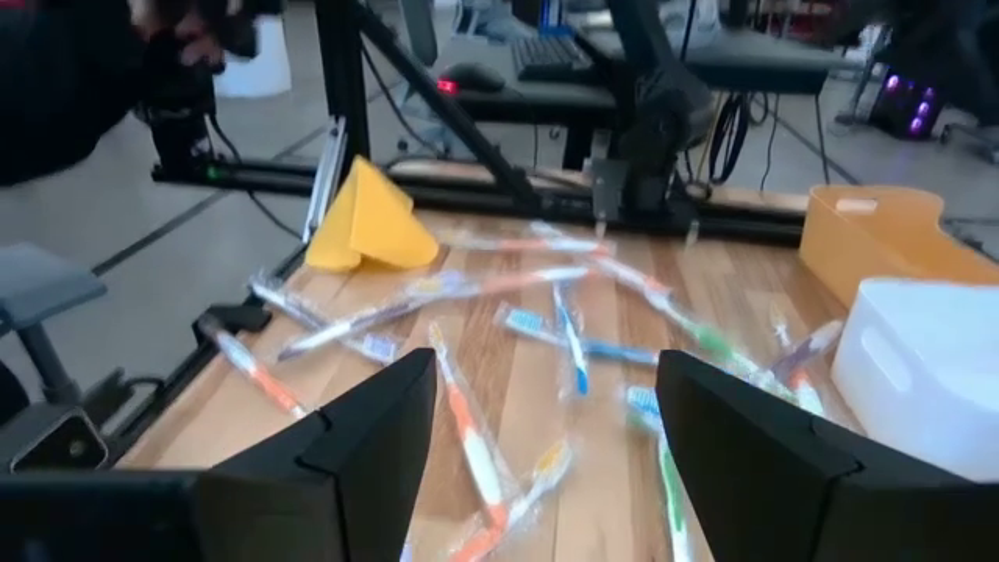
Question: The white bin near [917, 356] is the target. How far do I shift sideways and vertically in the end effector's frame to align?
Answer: 248 mm right / 96 mm down

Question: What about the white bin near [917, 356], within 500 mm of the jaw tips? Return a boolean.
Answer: True

